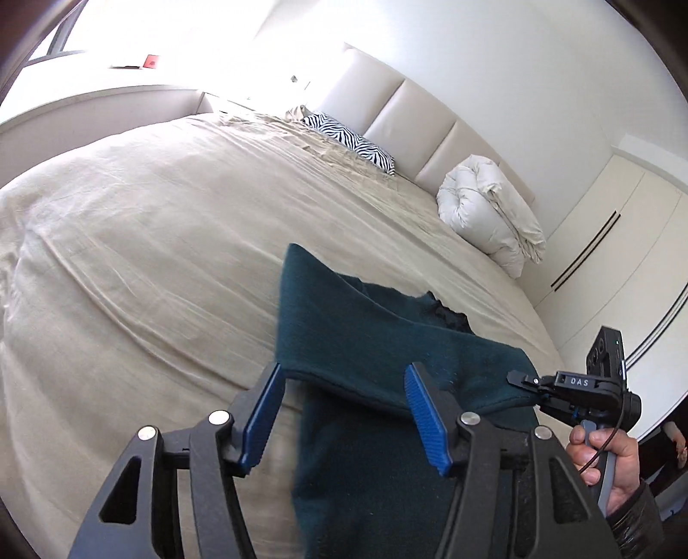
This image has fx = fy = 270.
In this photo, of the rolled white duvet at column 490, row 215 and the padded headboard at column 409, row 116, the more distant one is the padded headboard.
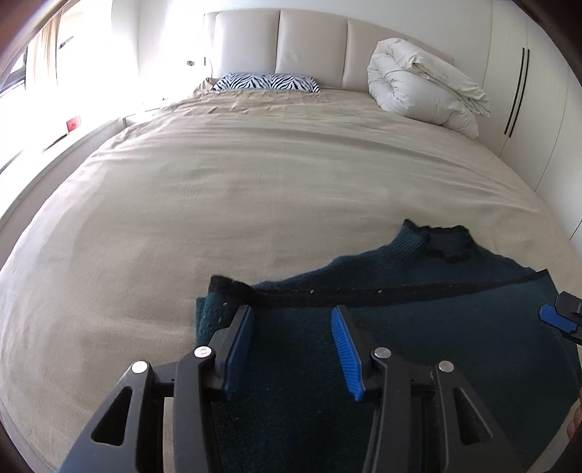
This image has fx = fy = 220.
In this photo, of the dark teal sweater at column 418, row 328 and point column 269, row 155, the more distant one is point column 269, row 155.
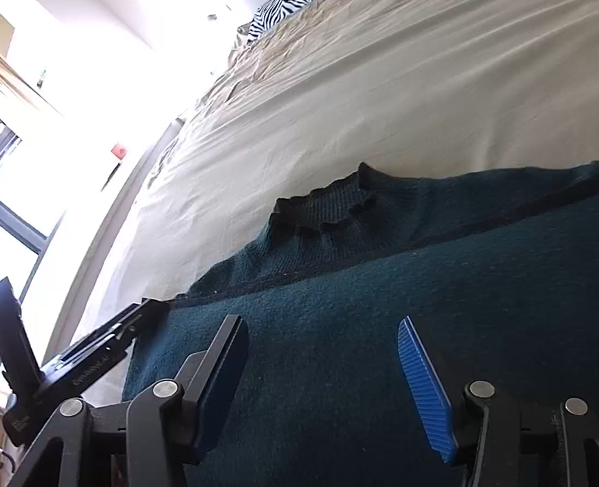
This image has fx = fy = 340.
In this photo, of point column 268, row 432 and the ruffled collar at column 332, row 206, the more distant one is the ruffled collar at column 332, row 206.
